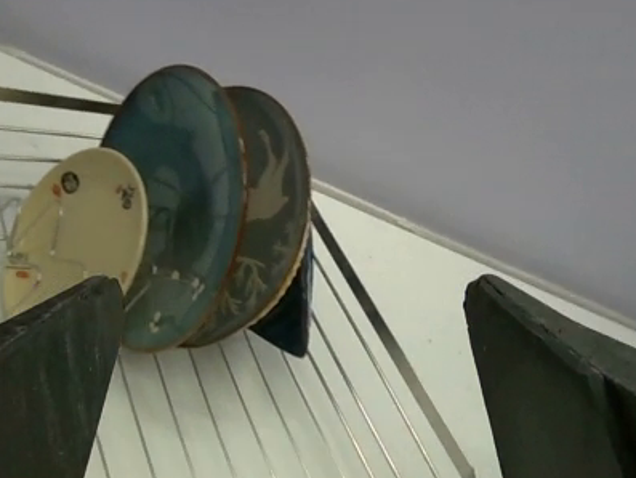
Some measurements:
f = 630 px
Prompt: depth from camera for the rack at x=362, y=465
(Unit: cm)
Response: 54.7

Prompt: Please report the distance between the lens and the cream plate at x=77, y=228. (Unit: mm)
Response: 459

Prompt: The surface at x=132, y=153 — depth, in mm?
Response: 498

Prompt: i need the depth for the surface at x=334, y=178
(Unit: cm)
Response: 85.6

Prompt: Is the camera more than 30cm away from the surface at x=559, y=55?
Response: yep

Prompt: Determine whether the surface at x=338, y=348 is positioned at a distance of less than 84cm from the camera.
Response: yep

